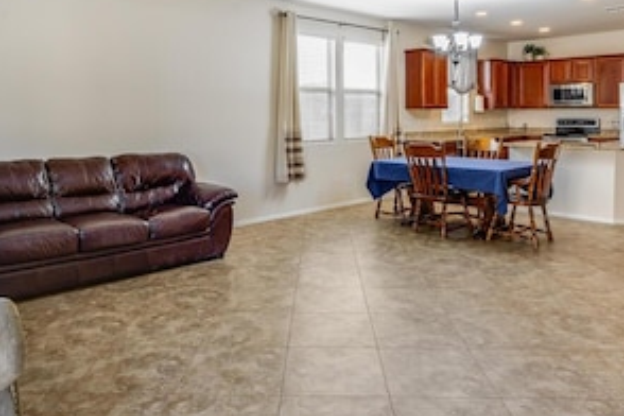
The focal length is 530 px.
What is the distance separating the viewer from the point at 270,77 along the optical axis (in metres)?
6.10

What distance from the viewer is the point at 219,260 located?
15.7ft

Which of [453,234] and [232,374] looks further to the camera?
[453,234]

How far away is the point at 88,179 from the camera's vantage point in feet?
14.8

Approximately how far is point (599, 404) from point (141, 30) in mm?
4600

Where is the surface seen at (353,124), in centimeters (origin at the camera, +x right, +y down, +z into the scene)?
(57, -122, 733)

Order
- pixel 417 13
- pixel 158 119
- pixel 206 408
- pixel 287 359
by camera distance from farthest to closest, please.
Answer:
1. pixel 417 13
2. pixel 158 119
3. pixel 287 359
4. pixel 206 408

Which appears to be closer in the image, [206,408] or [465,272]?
[206,408]

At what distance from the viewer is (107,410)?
2.47 m

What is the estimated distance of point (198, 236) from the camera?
4593mm

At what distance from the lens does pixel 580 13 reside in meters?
6.78

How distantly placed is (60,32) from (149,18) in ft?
2.89

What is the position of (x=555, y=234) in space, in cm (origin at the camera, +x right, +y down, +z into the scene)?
(247, 21, 560)

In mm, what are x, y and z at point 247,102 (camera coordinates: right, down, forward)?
(-747, -1241, 5943)

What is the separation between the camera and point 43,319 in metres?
3.47

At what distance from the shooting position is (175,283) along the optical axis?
415 centimetres

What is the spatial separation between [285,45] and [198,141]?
1.57m

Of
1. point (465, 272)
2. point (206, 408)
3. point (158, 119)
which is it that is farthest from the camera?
point (158, 119)

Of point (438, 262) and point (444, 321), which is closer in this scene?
point (444, 321)

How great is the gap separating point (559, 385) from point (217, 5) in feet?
15.3

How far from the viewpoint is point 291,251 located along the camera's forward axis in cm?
505

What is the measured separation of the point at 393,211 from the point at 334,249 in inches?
65.9

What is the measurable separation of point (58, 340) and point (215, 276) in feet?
4.40
